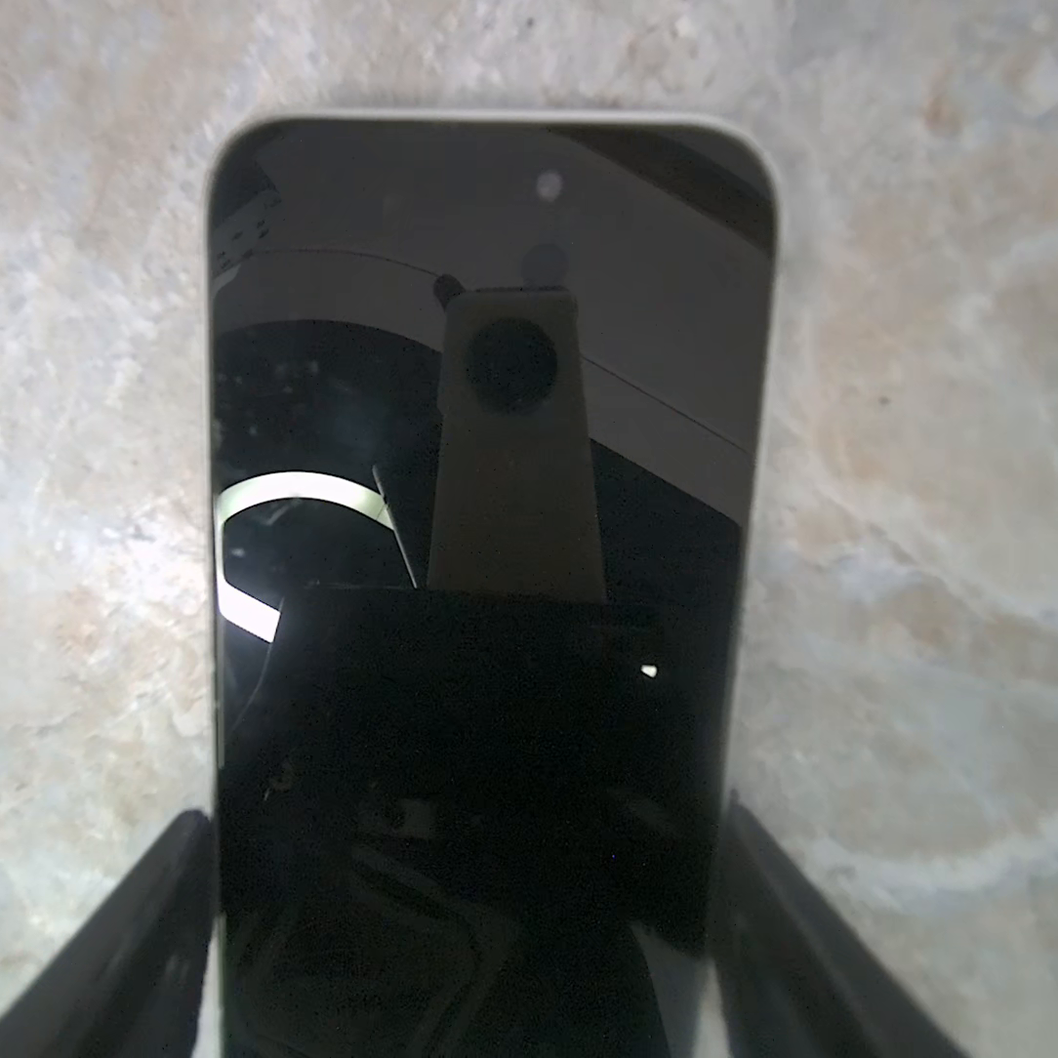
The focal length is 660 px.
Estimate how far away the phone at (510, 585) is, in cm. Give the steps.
Actual size ≈ 7.1 cm
Edge pixels: (217, 587), (740, 584)
Size in pixels = √((740 - 217)² + (587 - 584)²) = 523 px
Distance from the camera = focal length · actual size / size in pixels = 660 · 7.1 / 523 = 9.0 cm
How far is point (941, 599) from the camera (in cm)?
9.0
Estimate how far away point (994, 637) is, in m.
0.09
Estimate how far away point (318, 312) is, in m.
0.09
